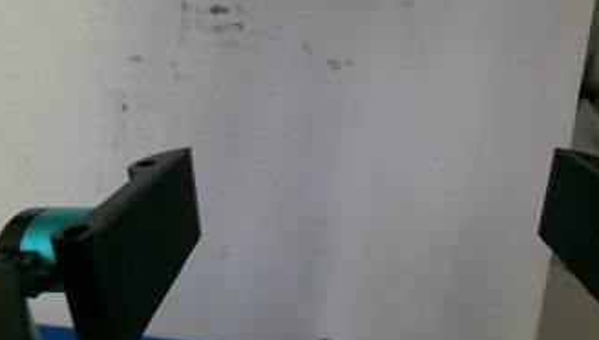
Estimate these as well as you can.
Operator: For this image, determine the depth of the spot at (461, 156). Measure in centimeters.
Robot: Approx. 25.1 cm
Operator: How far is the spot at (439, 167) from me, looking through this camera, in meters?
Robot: Approx. 0.252 m
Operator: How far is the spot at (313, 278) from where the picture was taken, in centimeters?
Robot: Approx. 26.6 cm
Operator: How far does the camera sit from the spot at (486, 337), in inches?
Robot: Approx. 10.4 in
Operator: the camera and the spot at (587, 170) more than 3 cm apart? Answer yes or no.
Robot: Yes
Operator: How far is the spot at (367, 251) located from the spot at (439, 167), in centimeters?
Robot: Approx. 7.3 cm
